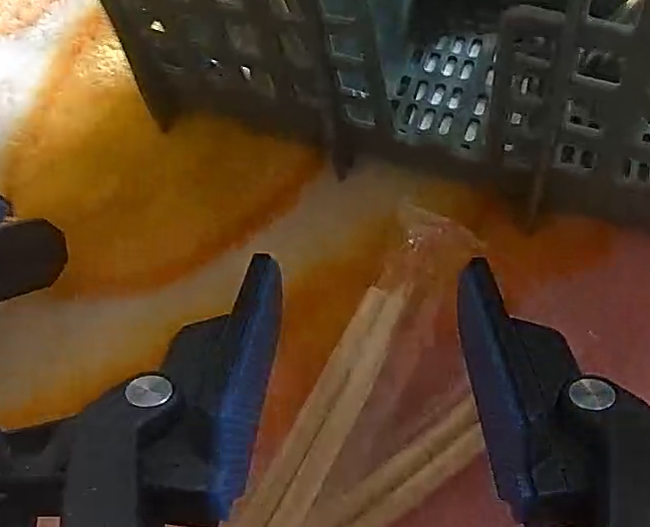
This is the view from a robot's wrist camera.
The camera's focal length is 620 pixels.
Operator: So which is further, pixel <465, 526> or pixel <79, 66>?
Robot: pixel <79, 66>
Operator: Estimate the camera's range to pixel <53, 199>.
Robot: roughly 0.172 metres
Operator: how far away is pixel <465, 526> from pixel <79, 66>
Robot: roughly 0.183 metres
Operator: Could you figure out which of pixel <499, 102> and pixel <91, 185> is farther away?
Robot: pixel <91, 185>
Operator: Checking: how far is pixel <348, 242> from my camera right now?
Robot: roughly 0.150 metres
